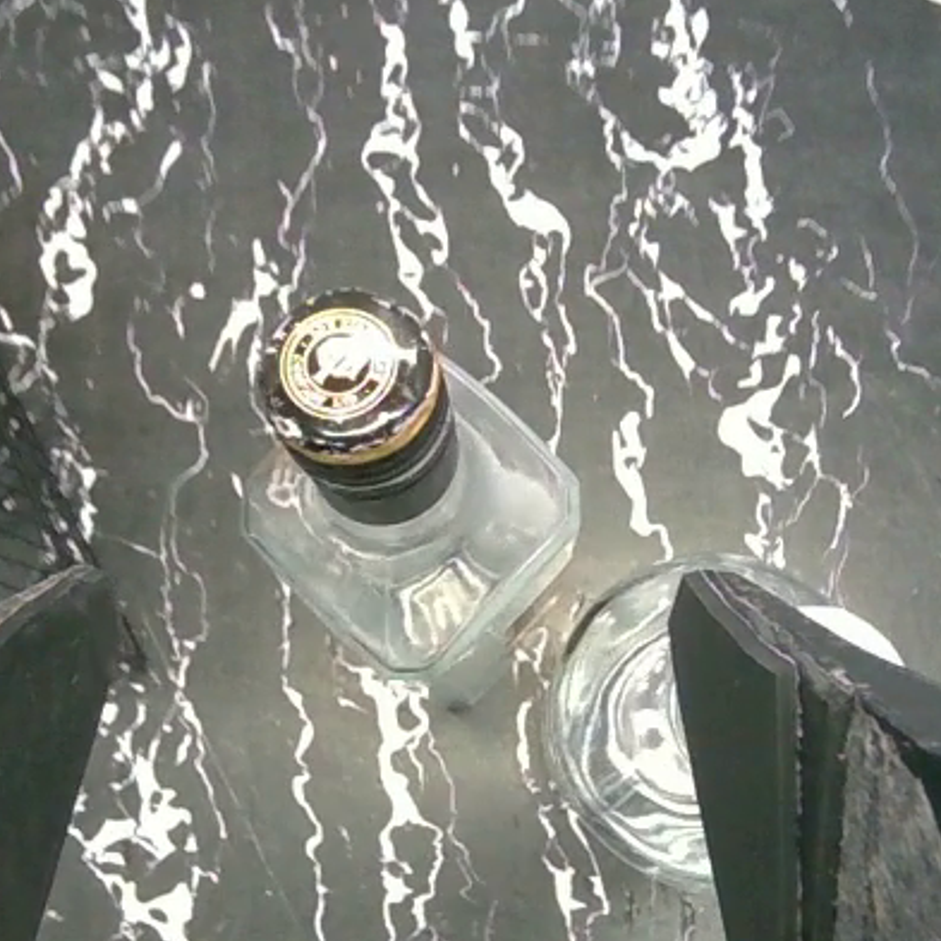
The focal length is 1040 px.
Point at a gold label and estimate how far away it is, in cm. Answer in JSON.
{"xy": [338, 353], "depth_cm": 15.9}
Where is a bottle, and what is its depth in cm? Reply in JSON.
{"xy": [408, 496], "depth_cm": 18.7}
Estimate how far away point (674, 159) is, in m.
0.478
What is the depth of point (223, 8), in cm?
51.7
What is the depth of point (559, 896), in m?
0.396
